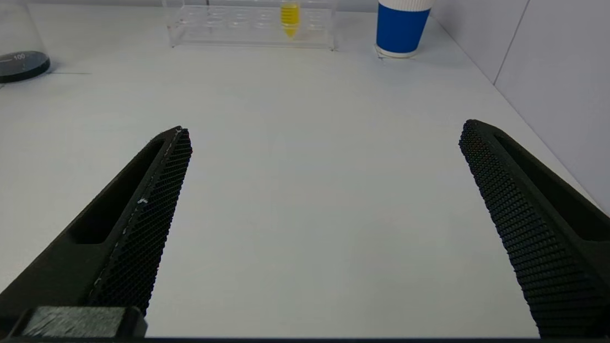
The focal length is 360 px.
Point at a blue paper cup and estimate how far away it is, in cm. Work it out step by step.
Position in the image: (404, 6)
Edge pixels: (378, 16), (425, 19)
Size in pixels = sqrt((425 - 378)^2 + (19 - 16)^2) = 47 px
Physical size: about 6.2 cm
Depth = focal length * physical size / size in pixels = 360 * 6.2 / 47 = 47.5 cm
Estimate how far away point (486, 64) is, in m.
0.469
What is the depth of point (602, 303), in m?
0.065
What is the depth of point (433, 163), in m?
0.327
